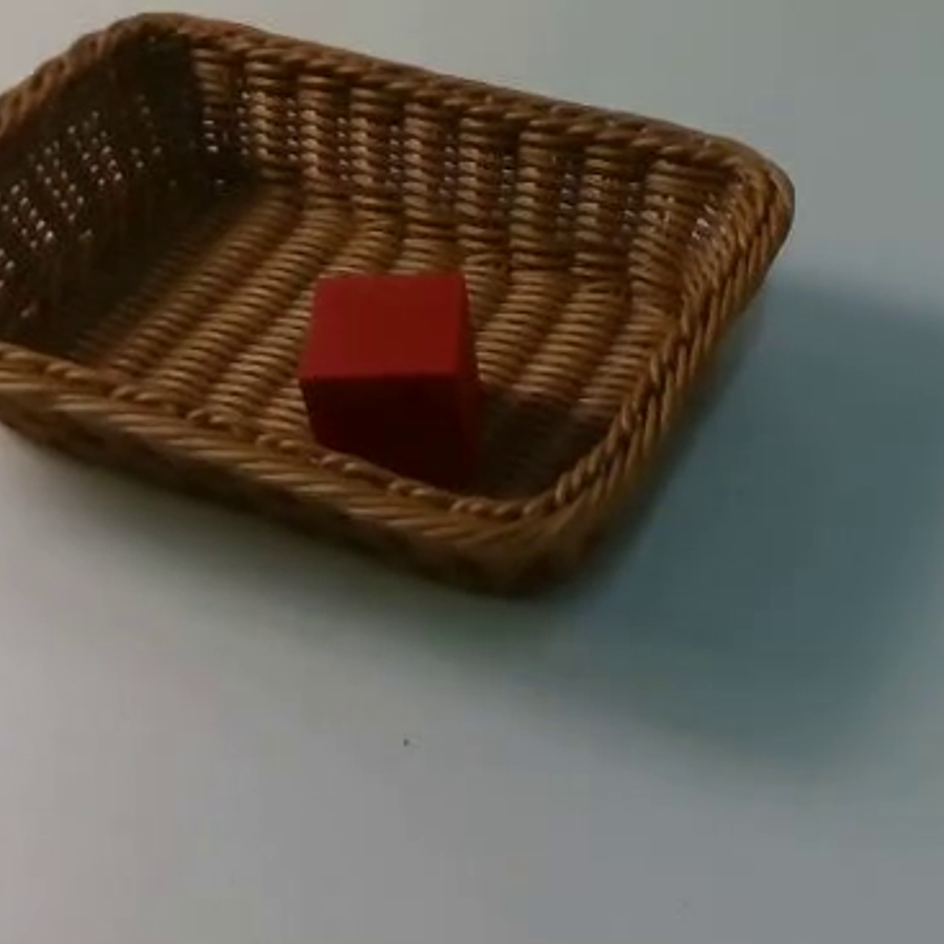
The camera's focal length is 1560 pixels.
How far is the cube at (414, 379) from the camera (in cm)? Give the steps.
Actual size ≈ 5.7 cm
Edge pixels: (299, 379), (477, 379)
Apparent size = 477 − 299 = 178 px
Distance = focal length × actual size ÷ apparent size = 1560 × 5.7 ÷ 178 = 50.0 cm
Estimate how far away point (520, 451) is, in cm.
54.5
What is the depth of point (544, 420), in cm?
55.5
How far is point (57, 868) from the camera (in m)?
0.458
